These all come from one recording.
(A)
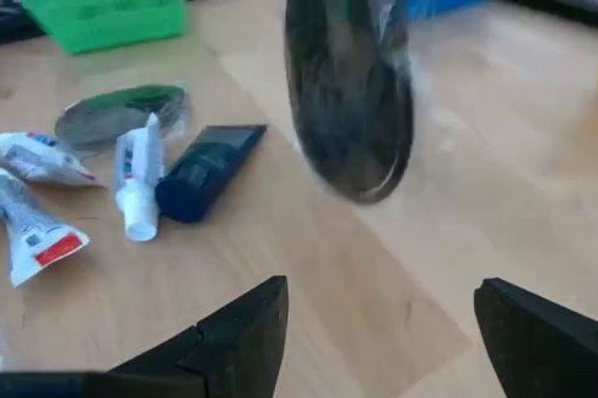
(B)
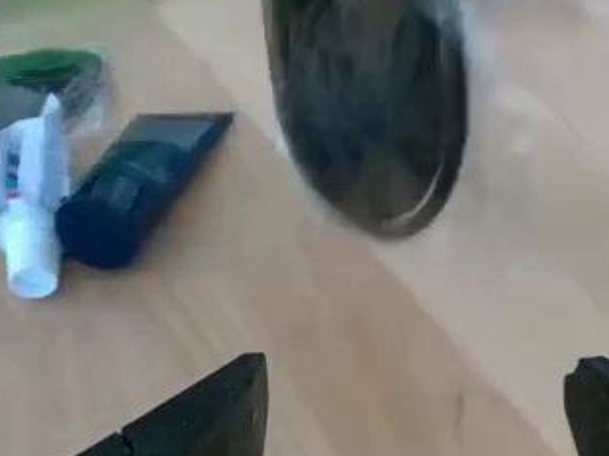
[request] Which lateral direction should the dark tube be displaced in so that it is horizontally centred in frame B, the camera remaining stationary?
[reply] right
